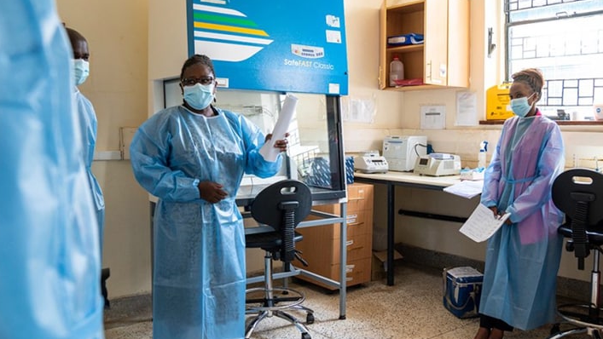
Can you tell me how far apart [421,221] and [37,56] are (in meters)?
4.25

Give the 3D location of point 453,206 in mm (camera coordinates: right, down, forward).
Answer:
(1263, 308, 4253)

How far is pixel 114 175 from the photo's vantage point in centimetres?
317

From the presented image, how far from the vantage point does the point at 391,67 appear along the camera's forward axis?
14.5ft

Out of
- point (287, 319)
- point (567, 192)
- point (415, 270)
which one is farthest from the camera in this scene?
point (415, 270)

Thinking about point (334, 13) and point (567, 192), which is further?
point (334, 13)

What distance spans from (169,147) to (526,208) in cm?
177

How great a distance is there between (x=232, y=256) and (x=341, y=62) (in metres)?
1.56

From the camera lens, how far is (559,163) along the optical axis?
2.61 meters

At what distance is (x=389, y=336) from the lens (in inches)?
116

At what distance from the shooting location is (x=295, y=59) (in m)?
3.04

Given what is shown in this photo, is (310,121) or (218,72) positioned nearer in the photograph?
(218,72)

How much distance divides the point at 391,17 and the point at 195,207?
2942 millimetres

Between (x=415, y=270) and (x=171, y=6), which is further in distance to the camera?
(x=415, y=270)

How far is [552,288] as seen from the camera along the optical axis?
266cm

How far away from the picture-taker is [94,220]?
26.2 inches

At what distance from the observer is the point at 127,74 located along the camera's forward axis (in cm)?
319

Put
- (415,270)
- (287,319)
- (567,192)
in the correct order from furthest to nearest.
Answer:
(415,270) > (287,319) > (567,192)

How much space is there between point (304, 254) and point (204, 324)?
5.47 feet

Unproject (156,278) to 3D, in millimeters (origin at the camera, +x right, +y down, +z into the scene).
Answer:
(-634, 475, 2244)

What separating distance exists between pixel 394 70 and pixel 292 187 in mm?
2187

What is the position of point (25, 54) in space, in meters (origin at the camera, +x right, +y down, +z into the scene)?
(-0.29, -0.12, 0.53)

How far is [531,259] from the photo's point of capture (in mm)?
2624
